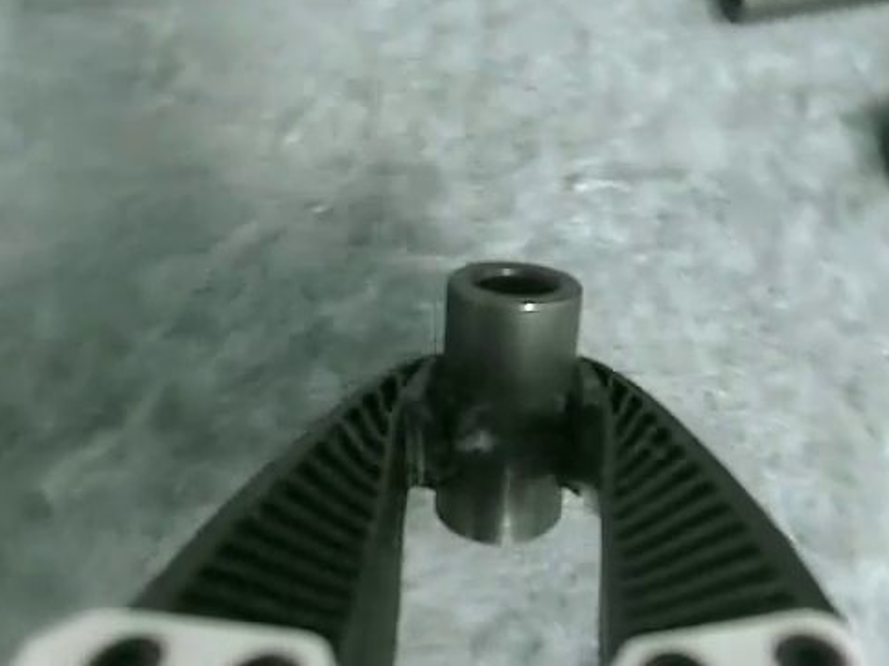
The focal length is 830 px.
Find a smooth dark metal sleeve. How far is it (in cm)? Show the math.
Pixel: (507, 376)
Edge pixels: (485, 542), (519, 264)
Span in pixels = √((519 − 485)² + (542 − 264)²) = 280 px
Actual span ≈ 3.8 cm
Distance = focal length × actual span / span in pixels = 830 × 3.8 / 280 = 11.3 cm
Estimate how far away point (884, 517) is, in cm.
16.1
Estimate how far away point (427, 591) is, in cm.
15.6
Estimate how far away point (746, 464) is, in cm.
16.3
